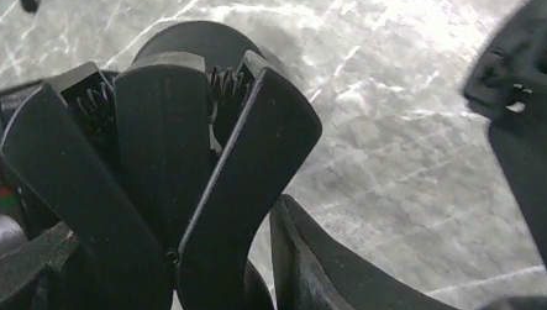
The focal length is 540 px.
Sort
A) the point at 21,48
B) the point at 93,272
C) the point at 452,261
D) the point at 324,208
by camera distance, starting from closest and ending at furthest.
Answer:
1. the point at 93,272
2. the point at 452,261
3. the point at 324,208
4. the point at 21,48

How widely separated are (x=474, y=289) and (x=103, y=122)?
29.5cm

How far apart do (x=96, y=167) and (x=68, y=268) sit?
22mm

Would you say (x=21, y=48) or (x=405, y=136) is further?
(x=21, y=48)

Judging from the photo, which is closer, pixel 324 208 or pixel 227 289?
pixel 227 289

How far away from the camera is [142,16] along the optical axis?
0.482m

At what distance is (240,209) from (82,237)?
3.3 cm

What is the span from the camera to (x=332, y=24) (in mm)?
391

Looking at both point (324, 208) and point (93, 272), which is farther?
point (324, 208)

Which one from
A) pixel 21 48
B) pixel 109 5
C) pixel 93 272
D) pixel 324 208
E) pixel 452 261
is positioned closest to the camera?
pixel 93 272

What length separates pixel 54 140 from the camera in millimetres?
101

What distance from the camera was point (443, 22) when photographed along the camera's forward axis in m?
0.354

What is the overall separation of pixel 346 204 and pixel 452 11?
14.5 cm

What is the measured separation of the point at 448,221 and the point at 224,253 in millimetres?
267

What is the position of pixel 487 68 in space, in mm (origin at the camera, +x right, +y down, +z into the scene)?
(57, -23, 149)

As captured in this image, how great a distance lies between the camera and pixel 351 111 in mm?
384

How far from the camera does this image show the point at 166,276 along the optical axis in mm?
113

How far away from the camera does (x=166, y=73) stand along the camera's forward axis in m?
0.111

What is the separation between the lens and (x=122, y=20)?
0.495 m

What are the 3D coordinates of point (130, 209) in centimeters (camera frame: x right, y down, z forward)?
(-2.9, 1.1, 10.7)

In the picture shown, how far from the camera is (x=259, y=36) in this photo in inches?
16.54

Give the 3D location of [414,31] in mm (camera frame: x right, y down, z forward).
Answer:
(92, -82, 363)

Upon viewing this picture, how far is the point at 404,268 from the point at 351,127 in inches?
3.94
